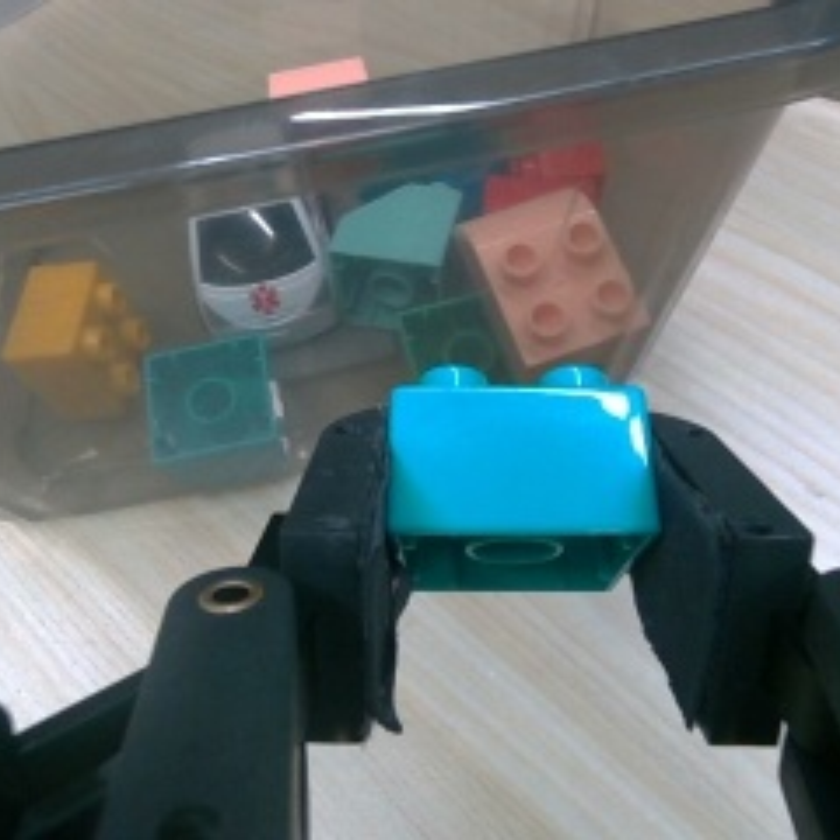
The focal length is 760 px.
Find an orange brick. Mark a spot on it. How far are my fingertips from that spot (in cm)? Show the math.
Where the fingertips would meet: pixel (506, 463), depth ~ 11.2 cm
Orange brick: pixel (75, 341), depth ~ 13.2 cm
Ahead = object depth - fingertip depth = 13.2 - 11.2 = 2.0 cm
Right of the fingertips ~ -7.4 cm
Down from the fingertips ~ -2.0 cm
Distance = sqrt(ahead**2 + right**2 + down**2) = sqrt(2.0**2 + (-7.4)**2 + (-2.0)**2) = 7.9 cm
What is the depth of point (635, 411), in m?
0.091
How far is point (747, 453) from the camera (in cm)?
21.3
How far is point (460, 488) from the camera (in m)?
0.086
